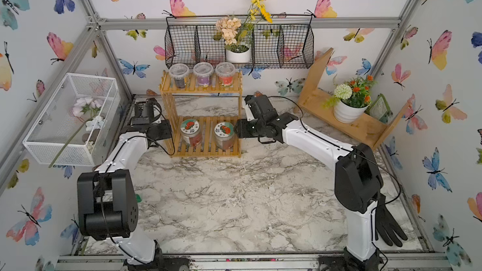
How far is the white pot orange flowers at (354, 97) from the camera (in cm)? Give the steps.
Opposite edges: (341, 84), (366, 110)
True span ≈ 14.0 cm
Span in the image = sqrt((366 - 341)^2 + (110 - 84)^2) = 36 px
Focal length ≈ 240 px
Distance = focal length * true span / span in the image = 240 * 14.0 / 36 = 93.3 cm
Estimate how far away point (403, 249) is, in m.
0.796
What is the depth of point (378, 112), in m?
1.135
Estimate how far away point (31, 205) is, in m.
0.688
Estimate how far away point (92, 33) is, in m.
0.937
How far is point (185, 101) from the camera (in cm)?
121.6
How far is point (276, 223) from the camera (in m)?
0.846
